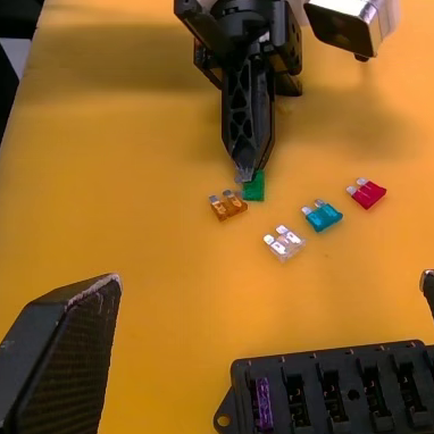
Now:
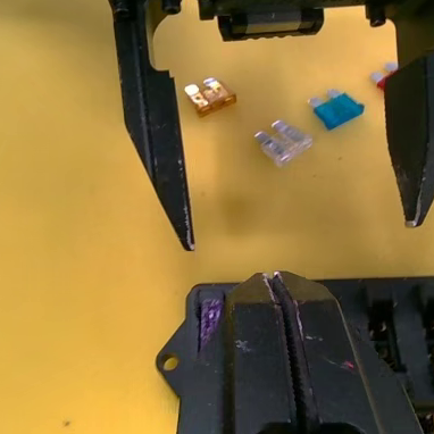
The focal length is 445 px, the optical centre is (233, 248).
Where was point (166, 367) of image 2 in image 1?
[220, 423]
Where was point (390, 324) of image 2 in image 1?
[377, 383]
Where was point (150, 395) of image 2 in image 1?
out of view
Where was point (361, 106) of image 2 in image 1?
[340, 214]
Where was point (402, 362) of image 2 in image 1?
[388, 409]
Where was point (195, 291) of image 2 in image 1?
[241, 367]
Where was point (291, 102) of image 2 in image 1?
[288, 210]
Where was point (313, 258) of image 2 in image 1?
[315, 333]
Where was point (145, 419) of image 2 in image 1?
out of view
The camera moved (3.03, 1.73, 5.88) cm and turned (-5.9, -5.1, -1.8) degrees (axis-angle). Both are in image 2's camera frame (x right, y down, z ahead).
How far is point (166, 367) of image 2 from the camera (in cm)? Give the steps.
In image 1: (220, 423)
Lens distortion: small
With the camera's turn undone = (220, 423) rotated by (5.9, 5.1, 1.8) degrees = (255, 372)
Shift in x = 255 − 166 = 89 px
Pixels from centre = 255 − 233 = 22 px
Depth = (focal length × move right − pixels from centre × move ahead) / shift = (445 × 3.03 − 22 × 5.88) / 89 = (1348.35 − 129.36) / 89 = 1218.99 / 89 = 13.7 cm
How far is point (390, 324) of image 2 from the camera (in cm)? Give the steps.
In image 1: (377, 383)
Lens distortion: small
With the camera's turn undone = (377, 383) rotated by (5.9, 5.1, 1.8) degrees = (414, 343)
Shift in x = 414 − 390 = 24 px
Pixels from centre = 414 − 233 = 181 px
Depth = (focal length × move right − pixels from centre × move ahead) / shift = (445 × 3.03 − 181 × 5.88) / 24 = (1348.35 − 1064.28) / 24 = 284.07 / 24 = 11.8 cm
